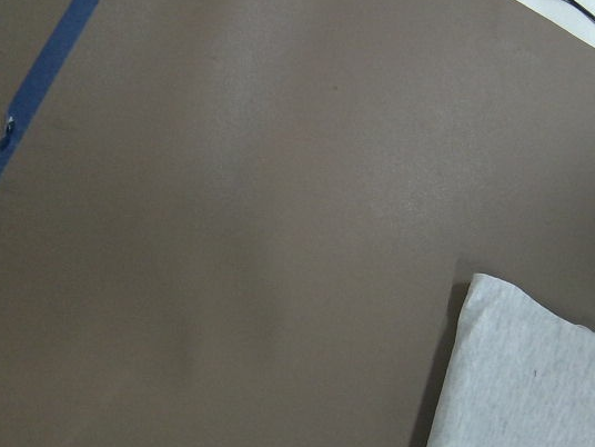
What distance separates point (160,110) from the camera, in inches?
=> Approximately 9.3 inches.
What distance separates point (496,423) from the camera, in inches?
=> Approximately 9.7 inches.
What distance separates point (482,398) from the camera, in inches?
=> Approximately 9.6 inches.
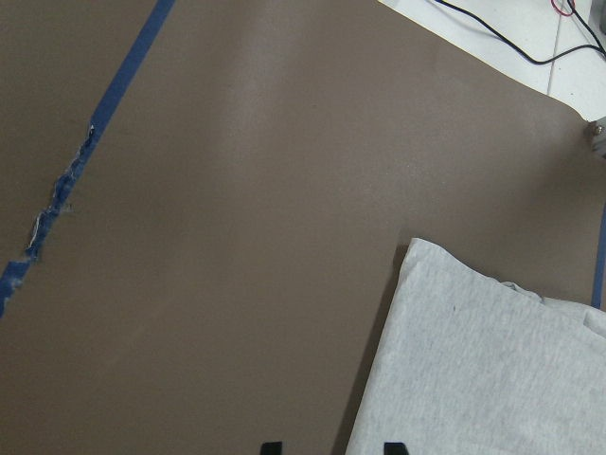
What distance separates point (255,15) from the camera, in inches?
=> Approximately 12.6 inches.
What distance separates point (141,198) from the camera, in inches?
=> Approximately 10.5 inches.
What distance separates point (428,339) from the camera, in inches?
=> Approximately 12.0 inches.
